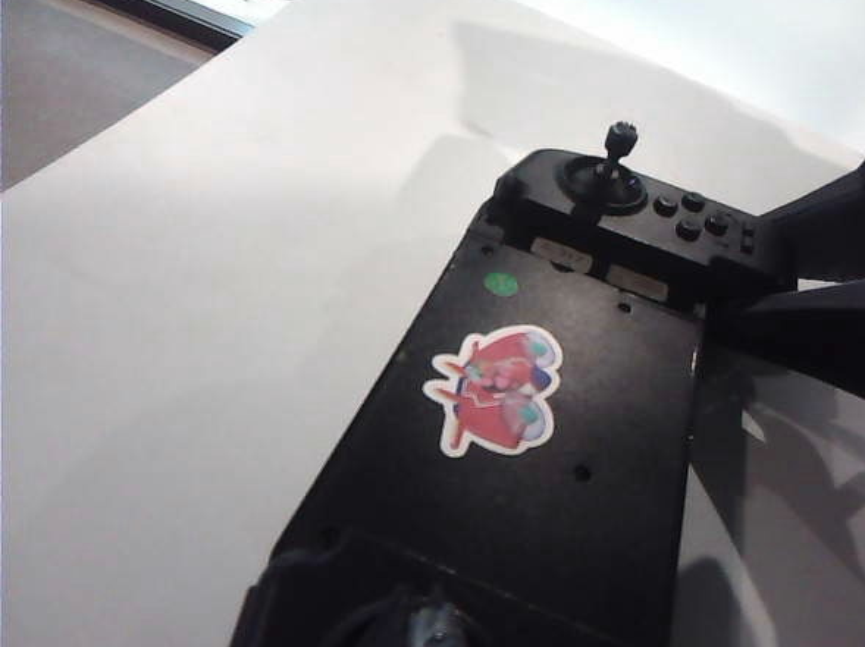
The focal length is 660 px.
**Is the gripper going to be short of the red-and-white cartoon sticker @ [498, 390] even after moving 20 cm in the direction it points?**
Nope.

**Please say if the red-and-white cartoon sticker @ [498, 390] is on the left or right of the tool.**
right

